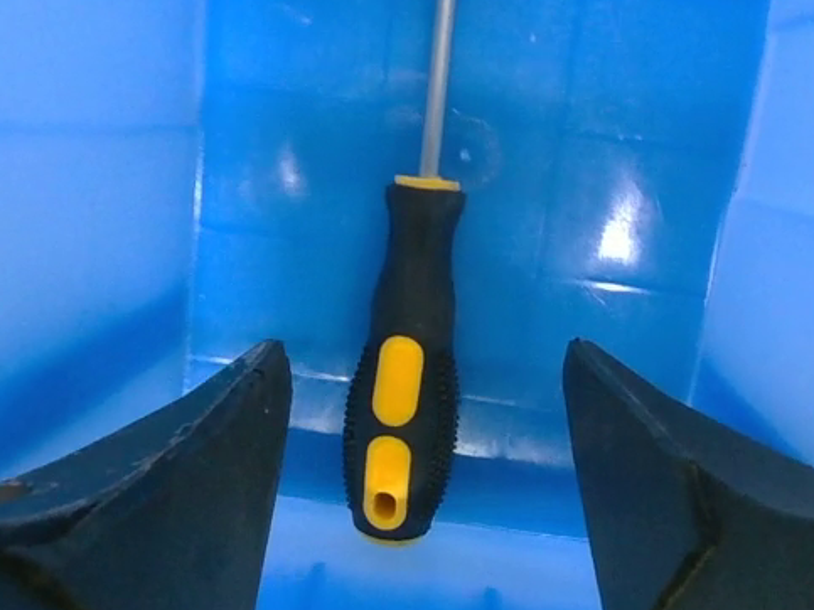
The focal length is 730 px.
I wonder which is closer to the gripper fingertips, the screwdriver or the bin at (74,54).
screwdriver

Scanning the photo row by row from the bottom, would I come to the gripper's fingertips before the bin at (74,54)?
yes

